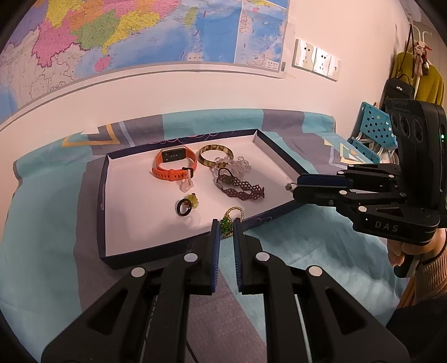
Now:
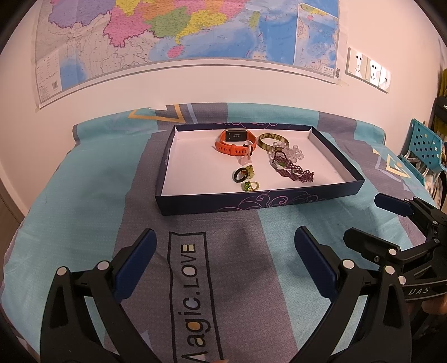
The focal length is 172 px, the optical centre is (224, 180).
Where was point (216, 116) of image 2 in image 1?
[151, 131]
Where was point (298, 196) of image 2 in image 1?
[250, 223]
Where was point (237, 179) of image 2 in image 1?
[181, 213]
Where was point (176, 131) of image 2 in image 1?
[110, 160]
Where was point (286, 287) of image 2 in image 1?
[255, 319]
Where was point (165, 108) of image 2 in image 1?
[97, 131]
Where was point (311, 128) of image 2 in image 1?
[256, 130]
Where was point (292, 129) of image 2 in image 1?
[235, 136]
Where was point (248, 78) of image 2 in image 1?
[183, 83]
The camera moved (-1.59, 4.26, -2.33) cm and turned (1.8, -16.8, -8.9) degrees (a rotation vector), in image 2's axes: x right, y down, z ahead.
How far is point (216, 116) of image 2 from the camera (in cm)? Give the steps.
Same point in image 1: (151, 131)
Lens distortion: too large to triangulate
Depth ≈ 38.1 cm
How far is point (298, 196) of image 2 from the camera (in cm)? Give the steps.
Same point in image 1: (250, 223)
Lens distortion: too large to triangulate
Depth ≈ 19.6 cm
